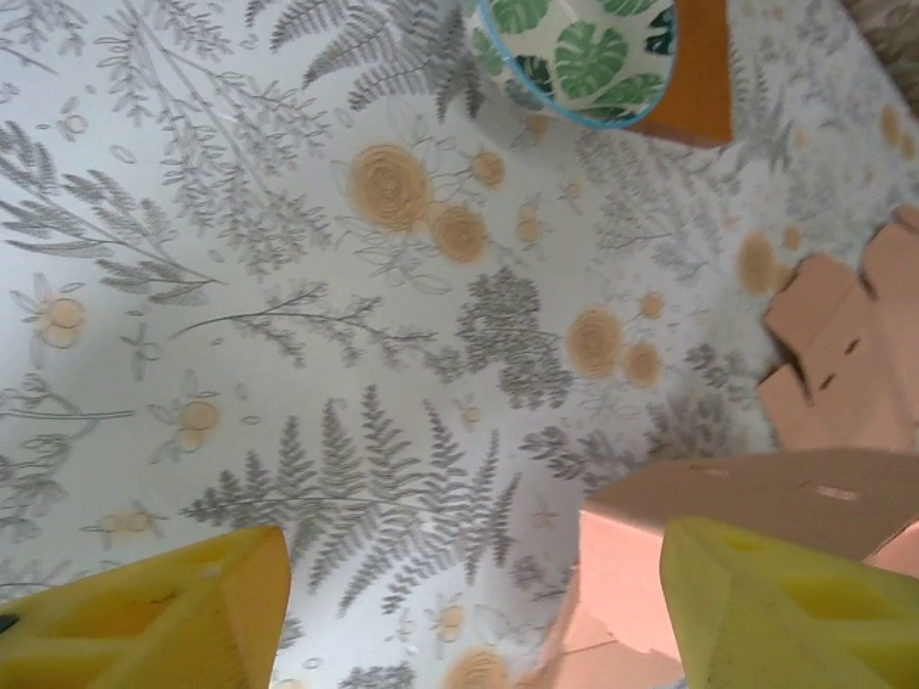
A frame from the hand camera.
For someone standing in front of the camera and facing it, is the cardboard seen at (691,115) to their right or left? left
If the camera swivels sideways, in which direction, left or right, does the cardboard seen at (691,115) get centred before it is lost? right
